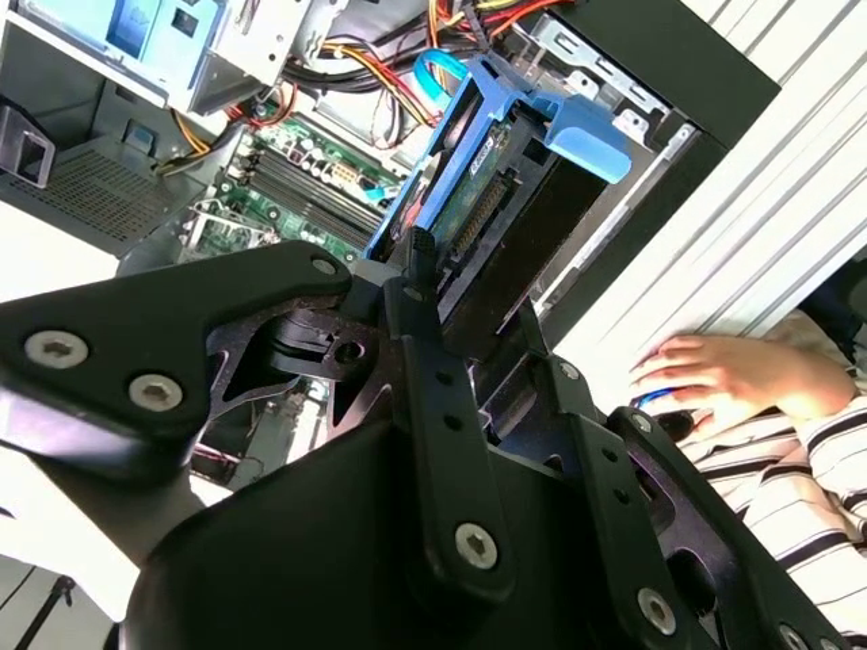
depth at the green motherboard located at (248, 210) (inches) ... 18.0
